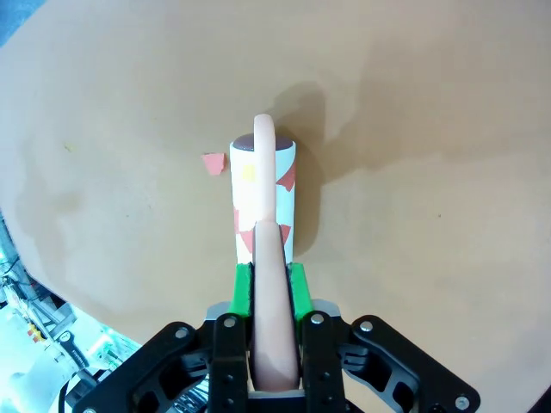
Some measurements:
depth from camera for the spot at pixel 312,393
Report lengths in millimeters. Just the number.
75
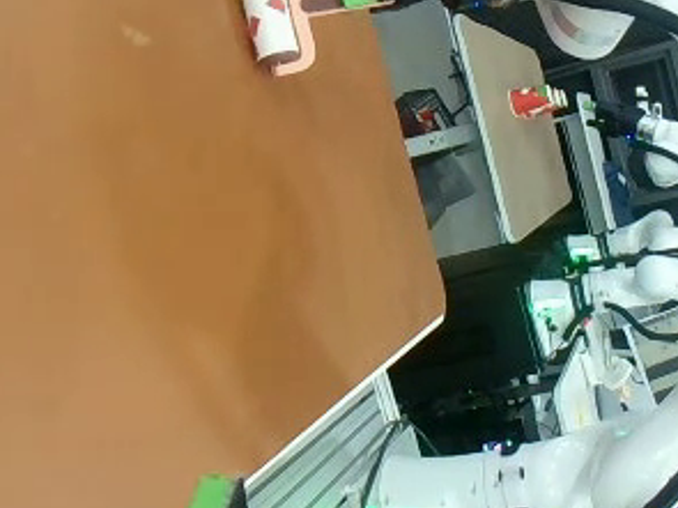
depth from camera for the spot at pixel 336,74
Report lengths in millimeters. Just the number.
1034
